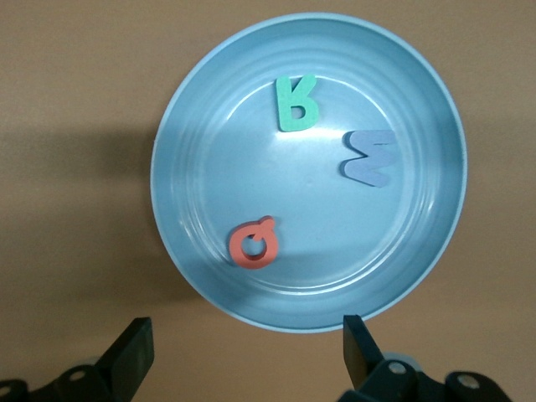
Q: Please report the distance between the fingertips and the blue plate at <363, 228>. Use mm. A rough figure will do. Leave out the unit.
A: 106
